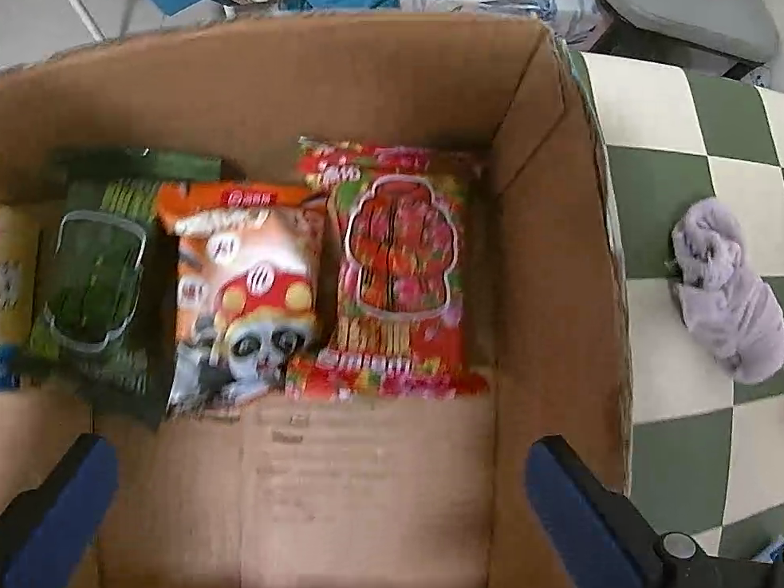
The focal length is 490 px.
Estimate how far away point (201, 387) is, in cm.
17.7
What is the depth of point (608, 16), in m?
0.611
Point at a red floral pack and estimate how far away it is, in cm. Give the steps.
Position in the image: (395, 204)
Edges: (385, 394), (394, 147)
Size in pixels = √((394 − 385)² + (394 − 147)²) = 247 px
Real size ≈ 10.2 cm
Distance = focal length × real size / size in pixels = 490 × 10.2 / 247 = 20.2 cm
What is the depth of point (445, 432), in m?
0.212
